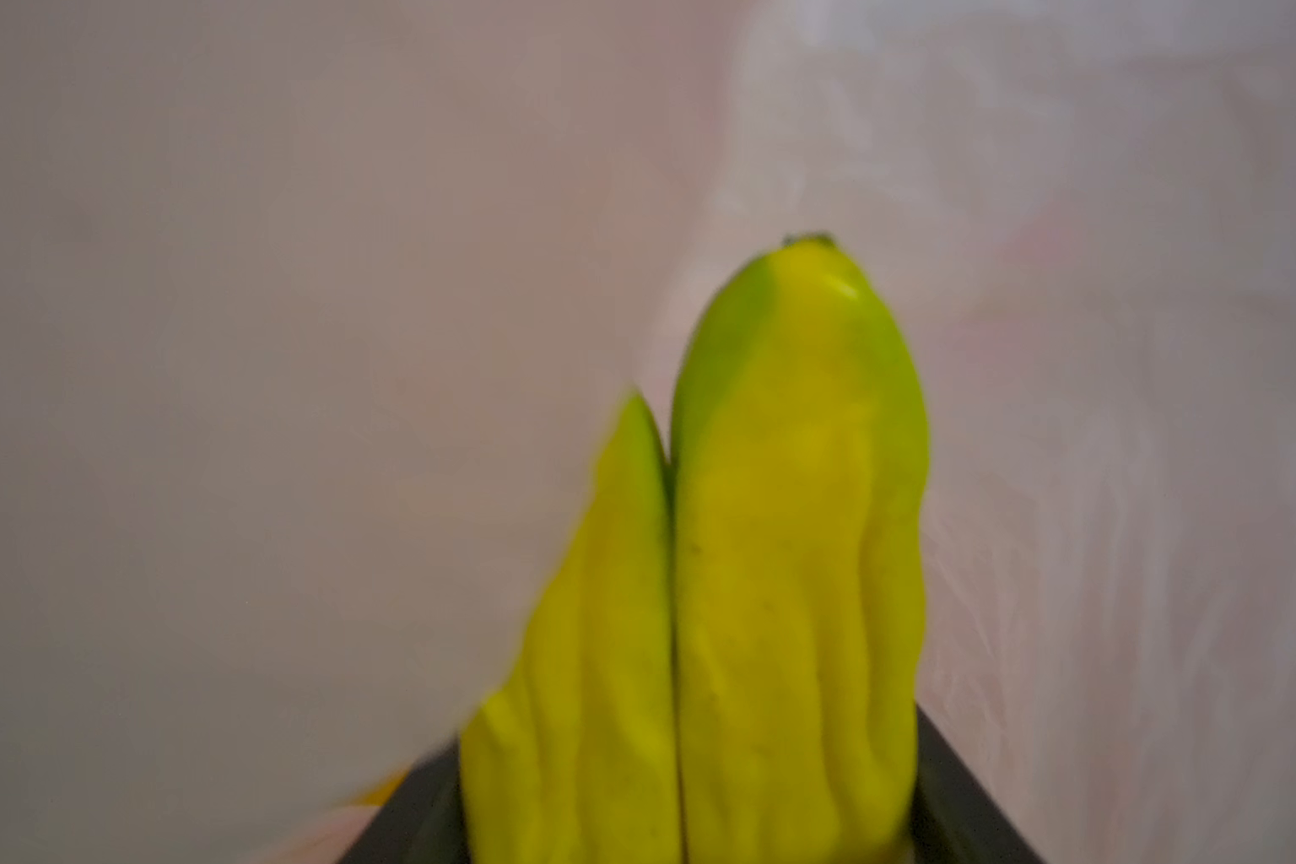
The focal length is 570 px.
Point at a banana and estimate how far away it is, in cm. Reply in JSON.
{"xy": [796, 418], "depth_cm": 6.5}
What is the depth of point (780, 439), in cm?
6.5
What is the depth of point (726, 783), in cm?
6.5
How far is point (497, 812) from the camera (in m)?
0.068
